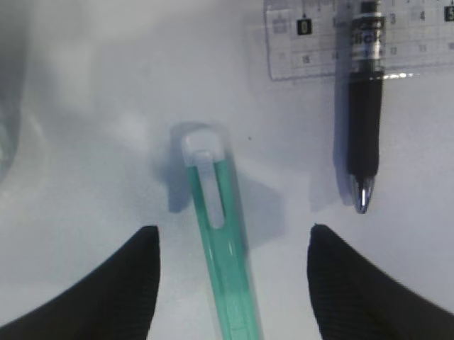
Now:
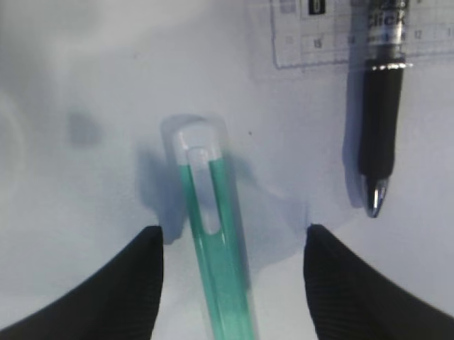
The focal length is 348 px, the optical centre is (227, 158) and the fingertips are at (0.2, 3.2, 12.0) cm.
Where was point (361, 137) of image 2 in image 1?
[348, 141]
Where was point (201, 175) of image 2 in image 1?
[207, 175]
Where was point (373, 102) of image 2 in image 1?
[357, 109]
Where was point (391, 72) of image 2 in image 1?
[372, 83]
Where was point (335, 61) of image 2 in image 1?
[322, 74]
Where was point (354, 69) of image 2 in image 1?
[339, 81]
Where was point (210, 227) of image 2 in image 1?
[215, 222]
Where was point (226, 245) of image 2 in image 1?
[230, 238]
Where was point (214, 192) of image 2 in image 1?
[219, 190]
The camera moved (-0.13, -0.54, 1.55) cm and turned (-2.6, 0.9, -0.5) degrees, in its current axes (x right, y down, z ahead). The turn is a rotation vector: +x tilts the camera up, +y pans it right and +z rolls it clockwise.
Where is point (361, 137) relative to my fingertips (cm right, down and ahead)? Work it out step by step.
In image 1: (348, 141)
Lens distortion: small
With the camera's turn undone = (348, 141) rotated by (2.6, -0.9, 0.5) degrees = (342, 126)
Shift in x = 342 − 361 = -19 px
Pixels from centre = 342 − 227 = 115 px
Depth = (focal length × move right − pixels from centre × move ahead) ÷ shift = (348 × (-0.13) − 115 × 1.55) ÷ (-19) = (-45.24 − 178.25) ÷ (-19) = -223.49 ÷ (-19) = 11.8 cm
Right of the camera = (x − centre x) × depth ÷ focal length = (361 − 227) × 11.8 ÷ 348 = 4.5 cm
Down from the camera = (y − centre y) × depth ÷ focal length = (137 − 158) × 11.8 ÷ 348 = -0.7 cm
Offset = (right, down, depth) − fingertips = (4.5, -0.7, 11.8) − (0.2, 3.2, 12.0) = (4.3, -3.9, -0.2) cm
Between the fingers? no
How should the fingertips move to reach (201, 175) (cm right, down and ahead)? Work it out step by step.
In image 1: (207, 175)
Lens distortion: small
With the camera's turn undone = (207, 175) rotated by (2.6, -0.9, 0.5) degrees = (201, 159)
Shift in y = 159 − 175 = -16 px
Pixels from centre = 159 − 158 = 1 px
Depth = (focal length × move down − pixels from centre × move ahead) ÷ shift = (348 × (-0.54) − 1 × 1.55) ÷ (-16) = (-187.92 − 1.55) ÷ (-16) = -189.47 ÷ (-16) = 11.8 cm
Right of the camera = (x − centre x) × depth ÷ focal length = (201 − 227) × 11.8 ÷ 348 = -0.9 cm
Down from the camera = (y − centre y) × depth ÷ focal length = (175 − 158) × 11.8 ÷ 348 = 0.6 cm
Offset = (right, down, depth) − fingertips = (-0.9, 0.6, 11.8) − (0.2, 3.2, 12.0) = (-1.1, -2.6, -0.2) cm
Between the fingers? no
